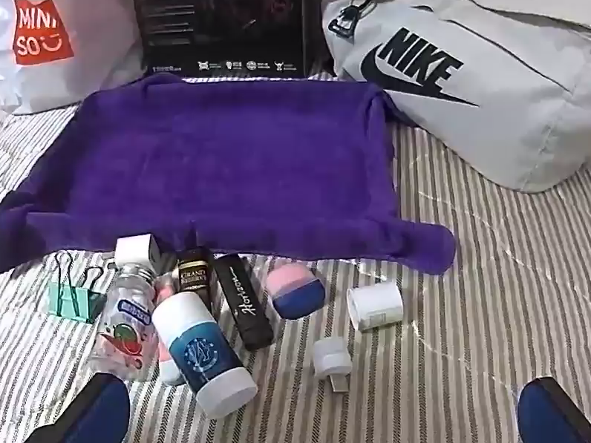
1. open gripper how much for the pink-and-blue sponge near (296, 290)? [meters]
~0.036 meters
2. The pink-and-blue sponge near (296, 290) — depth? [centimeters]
~30.7 centimeters
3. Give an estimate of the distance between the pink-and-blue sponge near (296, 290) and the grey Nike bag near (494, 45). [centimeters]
~26.1 centimeters
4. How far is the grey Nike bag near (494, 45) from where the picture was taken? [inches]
~13.5 inches
